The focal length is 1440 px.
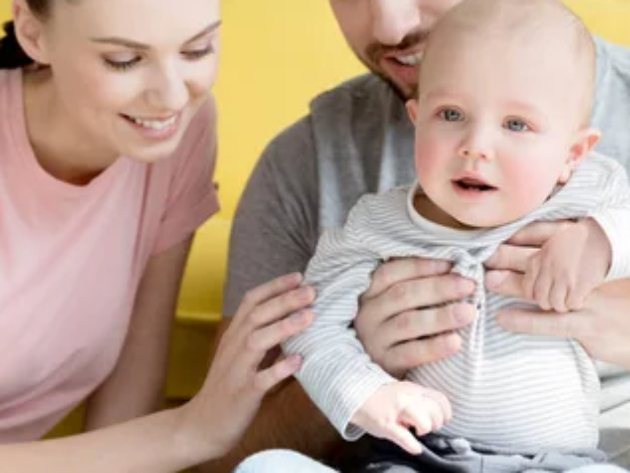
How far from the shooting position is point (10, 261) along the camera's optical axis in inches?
64.1

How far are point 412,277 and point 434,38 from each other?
0.78ft

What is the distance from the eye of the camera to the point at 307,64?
2585mm

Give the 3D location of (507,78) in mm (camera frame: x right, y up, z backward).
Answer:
(180, 148, -1352)

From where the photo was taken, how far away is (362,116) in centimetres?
175

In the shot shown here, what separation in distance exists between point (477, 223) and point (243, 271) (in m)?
0.43

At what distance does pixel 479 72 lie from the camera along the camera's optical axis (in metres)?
1.36

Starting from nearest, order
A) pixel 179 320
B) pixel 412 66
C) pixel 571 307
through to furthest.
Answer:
pixel 571 307 → pixel 412 66 → pixel 179 320

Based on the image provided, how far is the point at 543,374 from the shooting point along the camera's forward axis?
1.40 meters

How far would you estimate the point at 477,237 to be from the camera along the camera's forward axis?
55.6 inches

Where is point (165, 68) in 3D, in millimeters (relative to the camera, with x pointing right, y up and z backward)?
(-158, 179, -1523)

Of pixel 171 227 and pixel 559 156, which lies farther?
pixel 171 227

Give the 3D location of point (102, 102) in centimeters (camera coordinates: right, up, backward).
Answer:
(-23, 14, -153)

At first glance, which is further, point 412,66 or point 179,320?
point 179,320

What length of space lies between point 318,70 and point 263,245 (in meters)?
0.89

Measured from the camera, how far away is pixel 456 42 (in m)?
1.39

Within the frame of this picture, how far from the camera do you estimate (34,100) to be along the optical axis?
166 centimetres

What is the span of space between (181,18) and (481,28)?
0.33 meters

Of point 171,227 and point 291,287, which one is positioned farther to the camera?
point 171,227

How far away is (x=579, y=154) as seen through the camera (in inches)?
56.6

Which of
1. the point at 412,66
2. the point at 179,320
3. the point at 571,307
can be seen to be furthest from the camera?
the point at 179,320

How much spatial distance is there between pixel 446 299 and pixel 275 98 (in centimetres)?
121

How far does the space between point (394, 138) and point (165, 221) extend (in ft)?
1.01
